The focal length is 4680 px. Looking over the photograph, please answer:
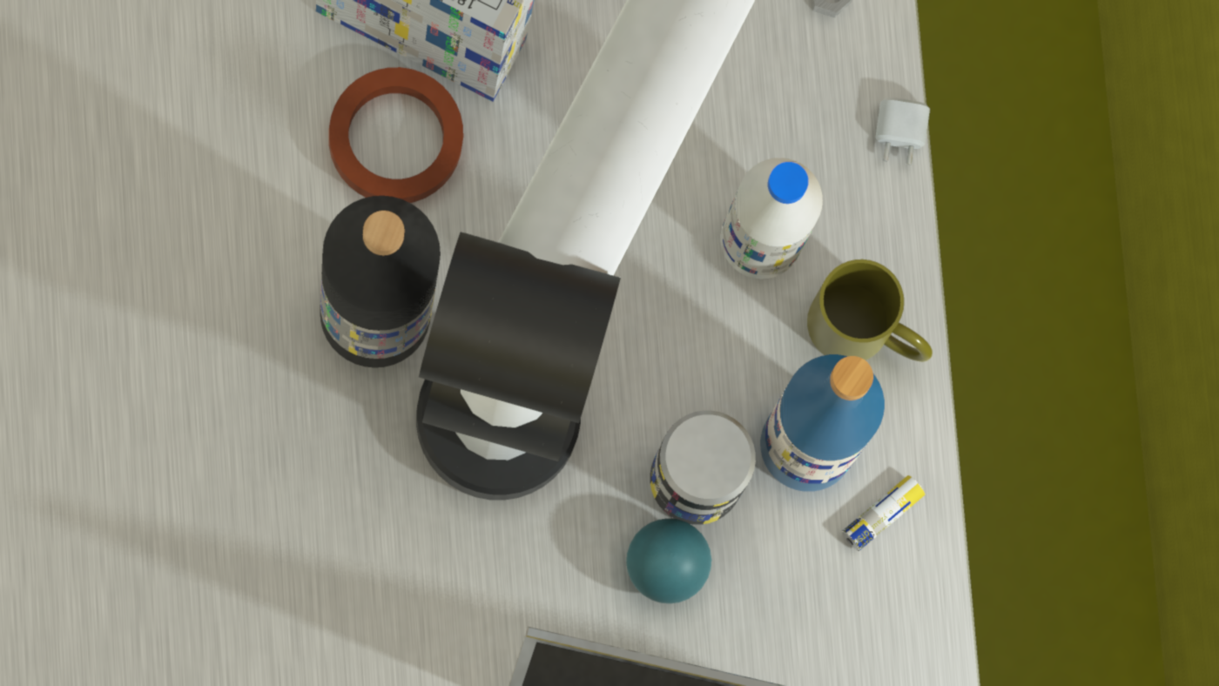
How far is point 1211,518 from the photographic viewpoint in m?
4.39

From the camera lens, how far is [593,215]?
3.00 m

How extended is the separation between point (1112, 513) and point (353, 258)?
1437mm

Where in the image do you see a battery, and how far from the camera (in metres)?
(883, 513), 3.695 metres

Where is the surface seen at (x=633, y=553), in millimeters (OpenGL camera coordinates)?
(19, -164, -3647)

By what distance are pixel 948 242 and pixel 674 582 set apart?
1.17 meters

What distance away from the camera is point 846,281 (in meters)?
3.73

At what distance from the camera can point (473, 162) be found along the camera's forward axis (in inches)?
147.53

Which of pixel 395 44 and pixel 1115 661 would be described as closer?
pixel 395 44

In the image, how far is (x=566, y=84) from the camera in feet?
12.35

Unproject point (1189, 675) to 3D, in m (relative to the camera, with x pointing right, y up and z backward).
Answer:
(0.562, -0.323, -4.536)

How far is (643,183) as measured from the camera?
3.04m

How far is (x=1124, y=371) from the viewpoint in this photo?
471.6cm

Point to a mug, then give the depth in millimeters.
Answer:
(862,313), 3742 millimeters

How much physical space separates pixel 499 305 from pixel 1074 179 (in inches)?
74.25

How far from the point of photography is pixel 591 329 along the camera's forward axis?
2.95m

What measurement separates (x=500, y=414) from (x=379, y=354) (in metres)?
0.33

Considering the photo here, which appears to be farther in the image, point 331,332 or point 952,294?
point 952,294
